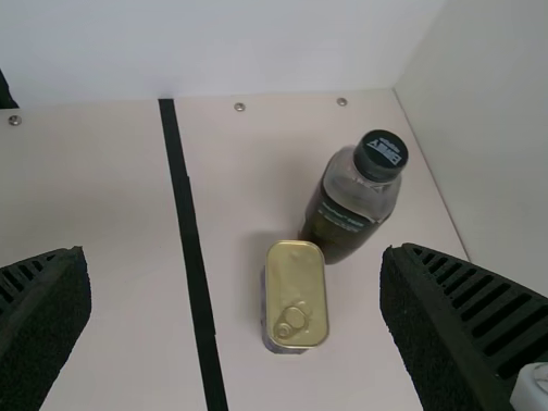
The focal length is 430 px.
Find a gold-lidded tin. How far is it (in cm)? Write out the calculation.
Location: (295, 309)
Endpoints: (294, 240), (294, 352)
Span in pixels = 352 - 240 = 112 px
Physical span ≈ 10.3 cm
Distance from the camera = focal length · physical span / span in pixels = 430 · 10.3 / 112 = 39.5 cm
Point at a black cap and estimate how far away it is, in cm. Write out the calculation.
Location: (380, 154)
Endpoints: (362, 138), (398, 174)
Span in pixels = √((398 - 362)² + (174 - 138)²) = 51 px
Physical span ≈ 3.9 cm
Distance from the camera = focal length · physical span / span in pixels = 430 · 3.9 / 51 = 32.9 cm
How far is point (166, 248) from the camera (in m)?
0.436
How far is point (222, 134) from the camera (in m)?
0.513
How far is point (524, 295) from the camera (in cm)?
8.3
